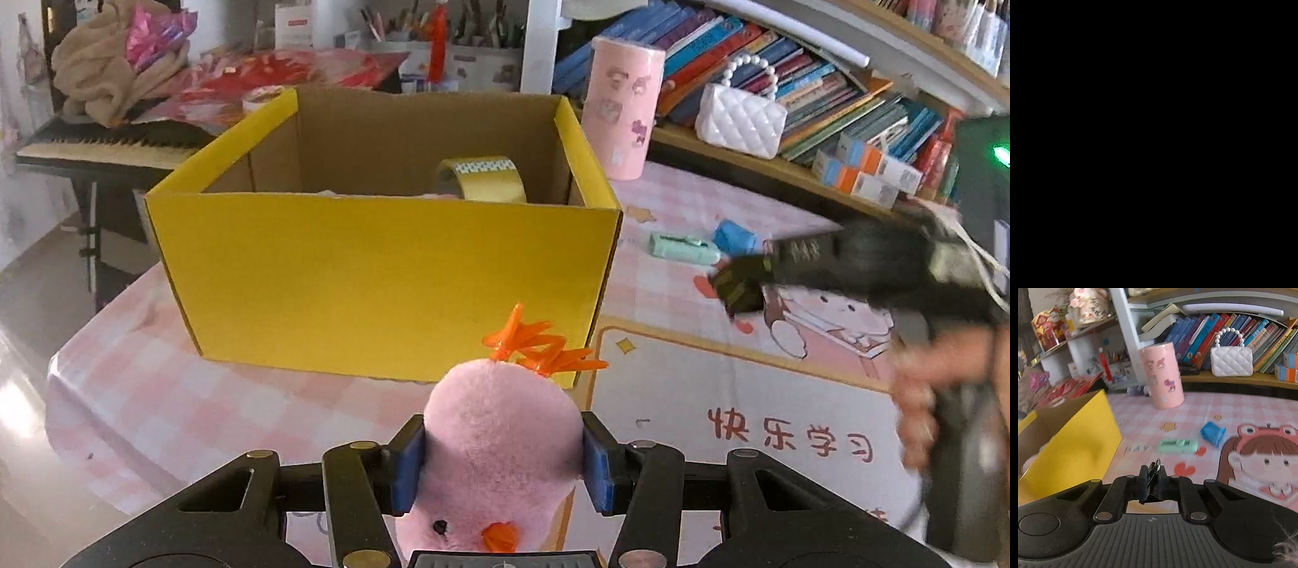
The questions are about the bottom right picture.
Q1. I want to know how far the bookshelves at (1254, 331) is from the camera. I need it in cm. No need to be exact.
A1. 35 cm.

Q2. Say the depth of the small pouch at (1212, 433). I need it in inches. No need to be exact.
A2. 11 in.

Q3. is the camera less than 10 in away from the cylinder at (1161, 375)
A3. No.

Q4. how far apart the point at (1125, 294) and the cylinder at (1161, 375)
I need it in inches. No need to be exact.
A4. 13 in.

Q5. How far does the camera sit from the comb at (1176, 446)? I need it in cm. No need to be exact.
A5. 27 cm.

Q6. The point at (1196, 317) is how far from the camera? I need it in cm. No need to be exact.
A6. 41 cm.

